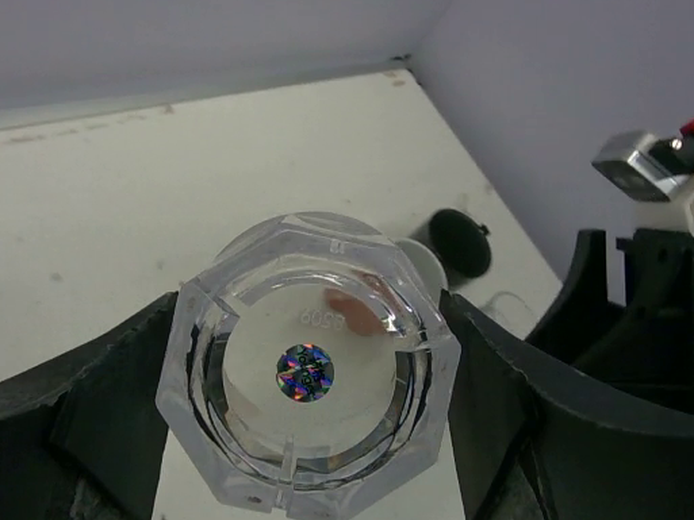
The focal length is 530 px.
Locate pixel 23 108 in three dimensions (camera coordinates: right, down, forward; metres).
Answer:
(-0.320, -0.150, 0.507)

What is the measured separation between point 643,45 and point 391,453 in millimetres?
752

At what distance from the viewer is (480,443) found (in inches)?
4.12

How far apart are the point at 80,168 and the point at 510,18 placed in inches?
25.30

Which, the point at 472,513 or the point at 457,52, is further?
the point at 457,52

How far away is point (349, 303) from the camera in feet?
0.38

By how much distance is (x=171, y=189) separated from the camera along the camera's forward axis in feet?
1.79

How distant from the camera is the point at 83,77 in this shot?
0.53 metres

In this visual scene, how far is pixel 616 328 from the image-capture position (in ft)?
0.95

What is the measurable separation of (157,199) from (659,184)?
440mm

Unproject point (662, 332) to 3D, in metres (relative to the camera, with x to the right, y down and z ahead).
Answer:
(0.167, 0.039, 0.281)

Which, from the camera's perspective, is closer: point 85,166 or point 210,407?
point 210,407

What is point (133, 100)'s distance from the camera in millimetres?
573

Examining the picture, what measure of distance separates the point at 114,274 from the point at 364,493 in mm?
425

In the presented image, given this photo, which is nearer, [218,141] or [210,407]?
[210,407]

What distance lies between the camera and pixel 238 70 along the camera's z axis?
2.202 feet

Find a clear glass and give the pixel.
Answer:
(314,380)

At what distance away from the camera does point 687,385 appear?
281 mm
